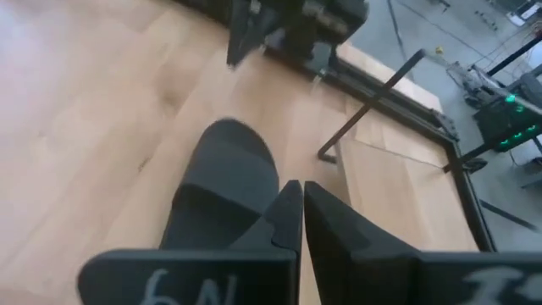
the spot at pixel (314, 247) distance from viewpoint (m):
0.09
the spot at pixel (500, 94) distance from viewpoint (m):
2.82
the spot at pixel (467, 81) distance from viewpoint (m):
3.32
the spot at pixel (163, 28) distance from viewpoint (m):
0.39
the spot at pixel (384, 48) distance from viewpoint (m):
2.92
